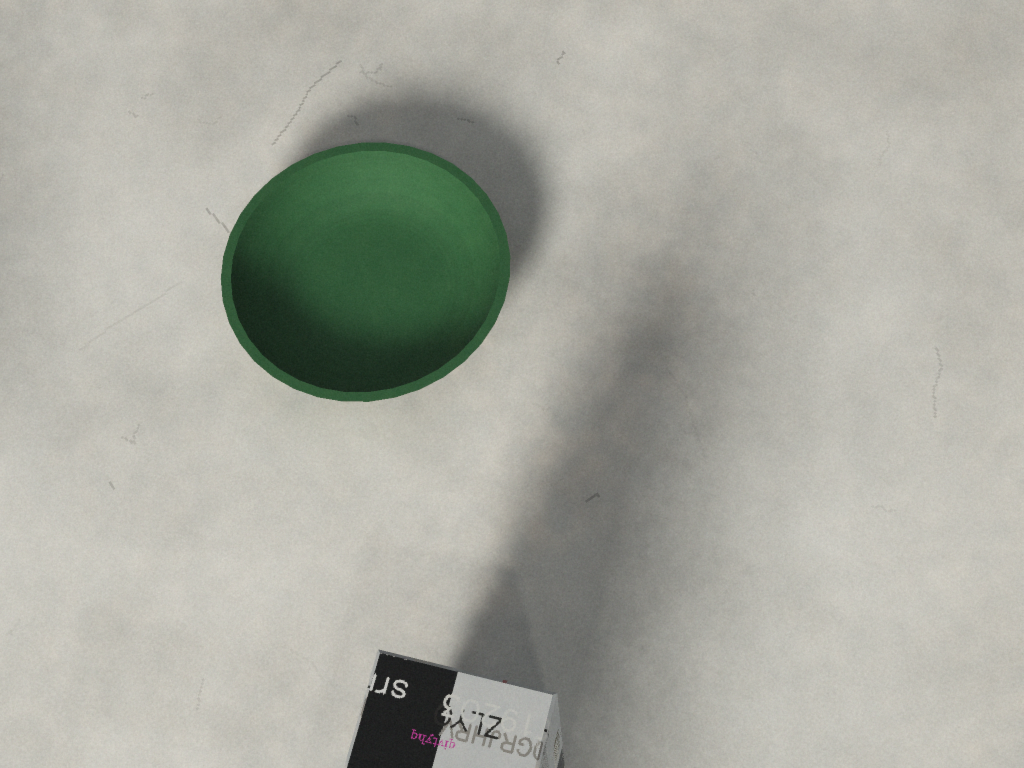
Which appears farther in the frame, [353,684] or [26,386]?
[26,386]

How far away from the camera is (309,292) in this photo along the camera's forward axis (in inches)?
18.72

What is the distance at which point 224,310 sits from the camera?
0.48 metres

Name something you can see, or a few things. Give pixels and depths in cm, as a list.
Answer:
- bowl (365, 272): 47.7 cm

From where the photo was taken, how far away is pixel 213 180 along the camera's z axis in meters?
0.50

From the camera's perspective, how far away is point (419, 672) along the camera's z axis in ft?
1.10

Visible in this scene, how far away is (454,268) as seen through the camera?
0.48m

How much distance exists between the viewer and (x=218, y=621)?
441 millimetres

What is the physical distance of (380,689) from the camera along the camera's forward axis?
0.34 metres

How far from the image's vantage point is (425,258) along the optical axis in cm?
47.8

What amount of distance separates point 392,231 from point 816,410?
0.459 feet

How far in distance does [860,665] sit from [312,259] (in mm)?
202

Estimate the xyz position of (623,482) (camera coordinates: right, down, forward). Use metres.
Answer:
(0.032, 0.029, 0.451)

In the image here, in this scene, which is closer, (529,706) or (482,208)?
(529,706)

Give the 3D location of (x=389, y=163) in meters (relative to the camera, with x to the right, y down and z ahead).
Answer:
(-0.038, -0.068, 0.479)

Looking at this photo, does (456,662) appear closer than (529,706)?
No

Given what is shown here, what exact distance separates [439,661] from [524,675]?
0.02 meters

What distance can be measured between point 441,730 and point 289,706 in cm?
11.1
